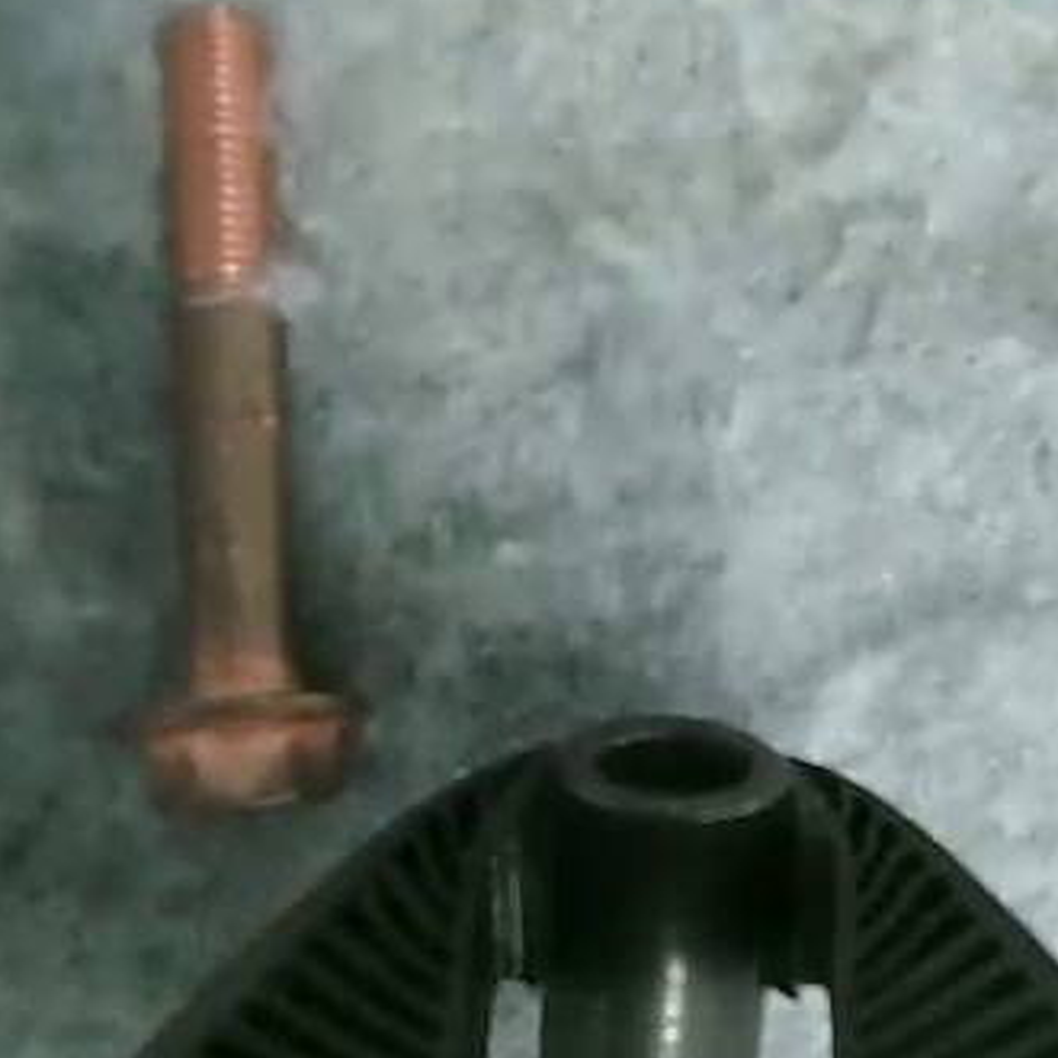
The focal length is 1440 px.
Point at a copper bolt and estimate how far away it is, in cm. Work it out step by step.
Pixel: (248, 738)
Endpoints: (248, 14), (248, 806)
Span in the image = 806 - 14 = 792 px
True span ≈ 7.3 cm
Distance from the camera = focal length × true span / span in the image = 1440 × 7.3 / 792 = 13.3 cm
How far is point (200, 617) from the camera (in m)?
0.127
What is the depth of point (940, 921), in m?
0.102
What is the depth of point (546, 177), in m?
0.139
